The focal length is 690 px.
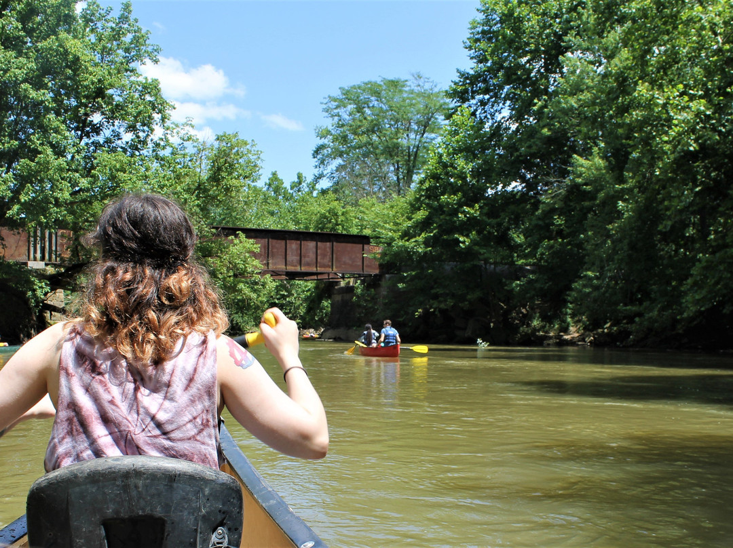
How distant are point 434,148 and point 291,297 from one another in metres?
21.9

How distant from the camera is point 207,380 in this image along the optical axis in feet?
5.60

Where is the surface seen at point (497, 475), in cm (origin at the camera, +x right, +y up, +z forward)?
(121, -186, 643)

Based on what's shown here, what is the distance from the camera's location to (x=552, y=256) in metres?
28.8

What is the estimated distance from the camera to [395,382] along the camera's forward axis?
49.3 feet

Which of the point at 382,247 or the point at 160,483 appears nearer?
the point at 160,483

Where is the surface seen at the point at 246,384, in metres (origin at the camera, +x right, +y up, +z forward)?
(-0.30, -0.27, 1.70)

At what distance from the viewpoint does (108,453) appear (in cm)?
170

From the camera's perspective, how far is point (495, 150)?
31.5m

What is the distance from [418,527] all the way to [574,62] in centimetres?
2363

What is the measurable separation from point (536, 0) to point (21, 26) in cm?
2076

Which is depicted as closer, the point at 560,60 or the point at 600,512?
the point at 600,512

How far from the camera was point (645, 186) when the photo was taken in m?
18.7

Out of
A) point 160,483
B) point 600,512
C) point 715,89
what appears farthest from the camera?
point 715,89

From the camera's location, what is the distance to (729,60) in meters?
15.5

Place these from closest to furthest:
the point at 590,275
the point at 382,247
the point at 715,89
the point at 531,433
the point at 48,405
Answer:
the point at 48,405
the point at 531,433
the point at 715,89
the point at 590,275
the point at 382,247

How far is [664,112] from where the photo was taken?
1623 cm

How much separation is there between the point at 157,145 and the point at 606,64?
17541mm

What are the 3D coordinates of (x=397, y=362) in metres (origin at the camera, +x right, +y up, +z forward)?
(0.93, -2.67, 20.89)

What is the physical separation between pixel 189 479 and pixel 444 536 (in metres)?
3.61

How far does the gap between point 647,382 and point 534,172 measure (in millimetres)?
18123

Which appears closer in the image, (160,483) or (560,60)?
(160,483)

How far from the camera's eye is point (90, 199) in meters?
24.0
